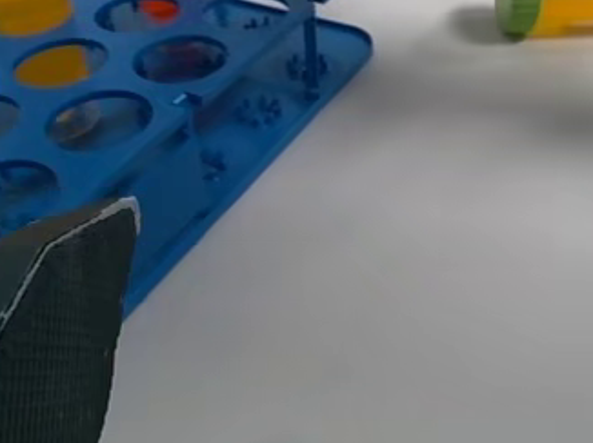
[INFO] depth diff the spot at <100, 42> - the spot at <50, 264>: 15.6 cm
[INFO] range the spot at <62, 204> to the spot at <346, 48>: 15.7 cm
[INFO] less depth (the spot at <346, 48> vs the spot at <62, 204>): the spot at <62, 204>
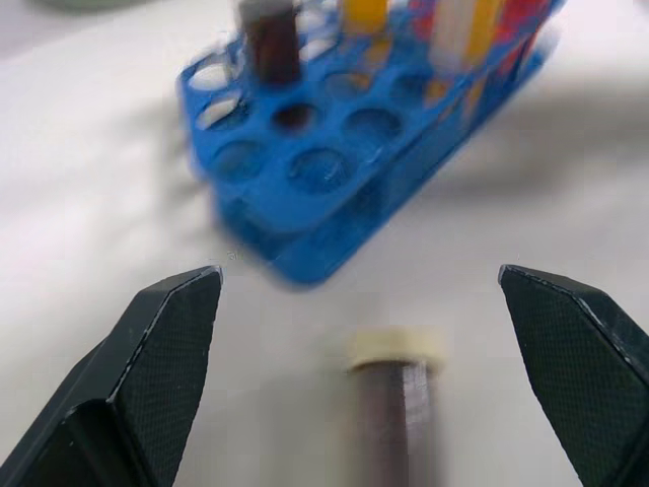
[INFO] depth diff the spot at <534, 53> - the spot at <550, 347>: 19.8 cm
[INFO] range the spot at <534, 53> to the cream cap at <395, 347>: 24.7 cm
[INFO] less depth (the cream cap at <395, 347> vs the spot at <165, 147>): the cream cap at <395, 347>
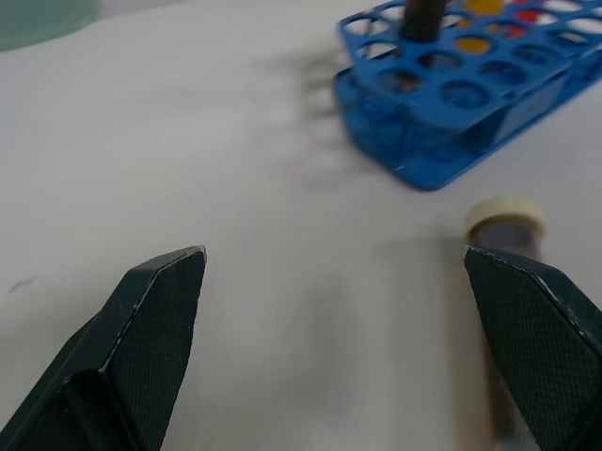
[INFO] depth diff the spot at <534, 57> - the spot at <344, 324>: 8.1 cm
[INFO] range the spot at <487, 16> to the dark tube at <506, 237>: 19.6 cm
[INFO] less depth (the spot at <580, 313> vs the dark tube at <506, 237>): the spot at <580, 313>
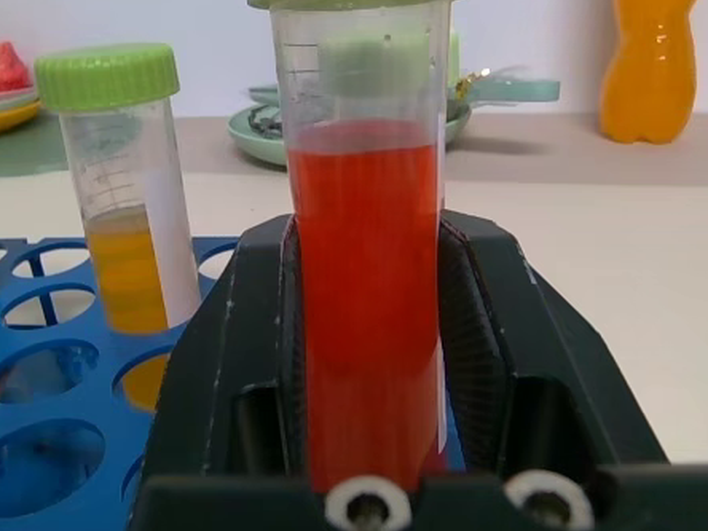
[INFO] depth diff the spot at <171, 208> - the spot at <393, 496>: 9.9 cm
[INFO] range the spot at <393, 496> to the red tube at <362, 252>: 3.9 cm
[INFO] less depth (the spot at <637, 23> vs the red tube at <362, 252>): the red tube at <362, 252>
